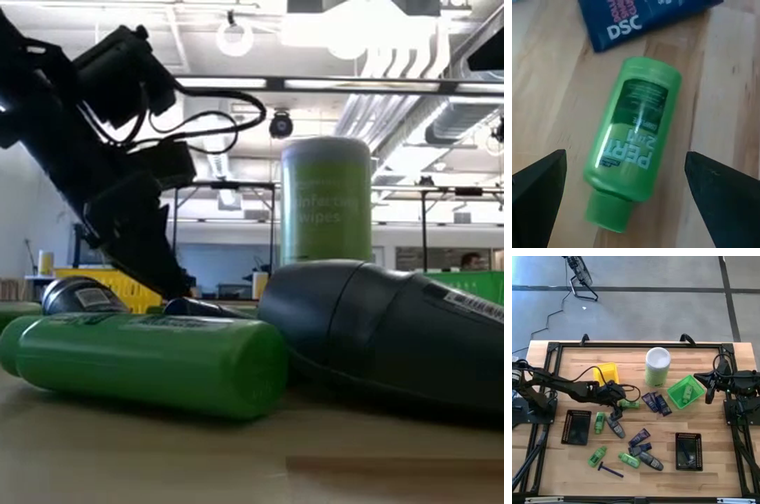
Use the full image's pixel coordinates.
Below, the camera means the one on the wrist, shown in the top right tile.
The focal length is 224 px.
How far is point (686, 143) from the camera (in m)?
0.144
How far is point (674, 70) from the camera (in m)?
0.134
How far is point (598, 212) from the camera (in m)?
0.110
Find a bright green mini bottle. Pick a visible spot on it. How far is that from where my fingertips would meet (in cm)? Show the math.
Where the fingertips would meet: pixel (627, 165), depth ≈ 11.0 cm
Bright green mini bottle: pixel (633, 138), depth ≈ 11.8 cm
Forward = object depth - fingertip depth = 11.8 - 11.0 = 0.8 cm
Right of the fingertips ≈ 0.4 cm
Down from the fingertips ≈ -1.3 cm
Total distance = √(forward² + right² + down²) = √(0.8² + 0.4² + (-1.3)²) = 1.6 cm
